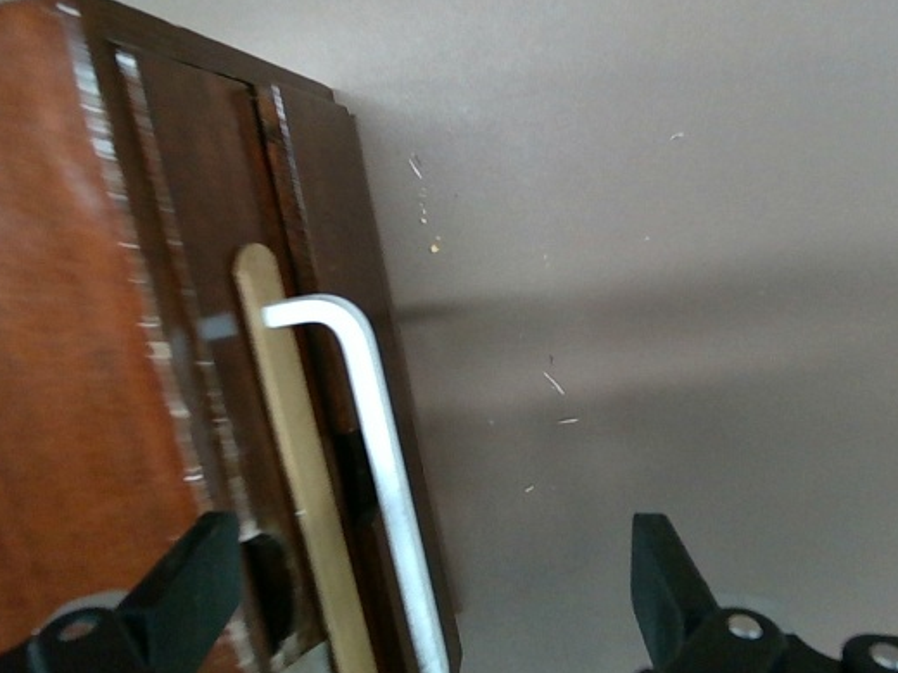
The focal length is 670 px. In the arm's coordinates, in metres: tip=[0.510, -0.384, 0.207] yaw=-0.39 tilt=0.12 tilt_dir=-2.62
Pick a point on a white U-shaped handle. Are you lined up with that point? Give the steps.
White U-shaped handle: at (328, 311)
Going straight down, the gripper lands at: (489, 317)
Offset right in the picture ≈ -0.041 m
Offset up in the picture ≈ 0.042 m
Picture right, in the arm's axes = (cos(yaw), sin(yaw)) = (cos(-0.39), sin(-0.39)) = (0.925, -0.380)
Picture up, in the arm's axes = (-sin(yaw), cos(yaw)) = (0.380, 0.925)
Move = offset right * picture right + offset up * picture up = -0.041 * (0.925, -0.380) + 0.042 * (0.380, 0.925) = (-0.022, 0.054) m
New position = tip + move = (0.510, -0.384) + (-0.022, 0.054) = (0.488, -0.330) m
Length of the move = sqrt((-0.022)^2 + 0.054^2) = 0.058 m
Lined up (within 0.02 m)? 0.058 >= 0.02, so no
